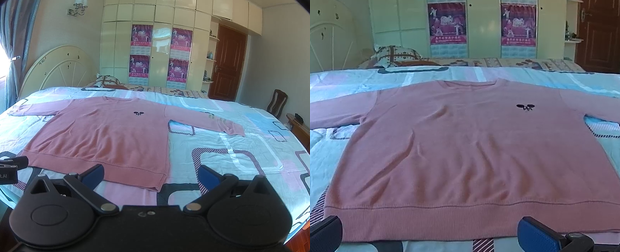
Depth to the pink long-sleeved sweater at (467,150), please. Answer in m. about 0.463 meters
For this image, determine the depth of the point at (480,205). Answer in m. about 0.342 meters
How far from the camera would you say the point at (466,83) is? Answer in m. about 0.766 meters
